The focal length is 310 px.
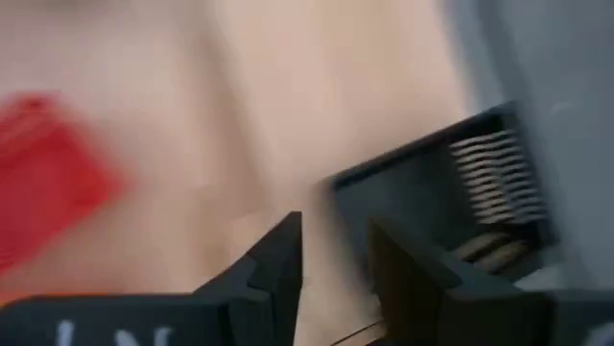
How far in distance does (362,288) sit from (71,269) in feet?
0.913

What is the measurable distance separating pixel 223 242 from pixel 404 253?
0.265 metres

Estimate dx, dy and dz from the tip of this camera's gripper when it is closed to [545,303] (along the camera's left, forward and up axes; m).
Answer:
(-0.017, -0.074, 0.004)

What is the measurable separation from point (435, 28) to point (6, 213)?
506 millimetres

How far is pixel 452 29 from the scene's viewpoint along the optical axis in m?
0.414

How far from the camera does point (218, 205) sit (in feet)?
1.031

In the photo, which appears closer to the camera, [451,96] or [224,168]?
[224,168]

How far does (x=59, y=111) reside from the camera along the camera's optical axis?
297mm

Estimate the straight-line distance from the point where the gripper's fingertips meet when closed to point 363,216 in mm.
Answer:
241

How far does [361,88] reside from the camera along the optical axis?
1.211 ft

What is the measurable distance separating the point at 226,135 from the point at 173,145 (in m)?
0.055

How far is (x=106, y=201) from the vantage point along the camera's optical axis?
29.4 centimetres

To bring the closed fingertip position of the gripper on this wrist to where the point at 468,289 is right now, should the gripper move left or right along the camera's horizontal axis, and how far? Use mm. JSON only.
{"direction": "right", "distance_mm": 19}

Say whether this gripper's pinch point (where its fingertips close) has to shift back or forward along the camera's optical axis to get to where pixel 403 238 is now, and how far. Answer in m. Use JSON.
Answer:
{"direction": "back", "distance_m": 0.030}

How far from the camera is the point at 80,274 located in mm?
279

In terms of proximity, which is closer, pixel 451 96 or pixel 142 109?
pixel 142 109

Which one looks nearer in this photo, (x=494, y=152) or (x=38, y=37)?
(x=38, y=37)

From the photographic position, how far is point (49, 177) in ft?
0.934

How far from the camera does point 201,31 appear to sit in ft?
1.130

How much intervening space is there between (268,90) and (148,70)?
127 mm

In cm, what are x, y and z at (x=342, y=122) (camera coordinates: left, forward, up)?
(-4.1, 35.7, 5.9)

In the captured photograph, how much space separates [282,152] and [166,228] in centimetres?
13.9

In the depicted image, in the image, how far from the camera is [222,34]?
349mm

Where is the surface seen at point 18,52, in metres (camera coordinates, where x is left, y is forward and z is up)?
(0.282, 0.301, 0.119)

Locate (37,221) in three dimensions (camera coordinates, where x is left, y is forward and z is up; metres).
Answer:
(0.244, 0.279, -0.043)
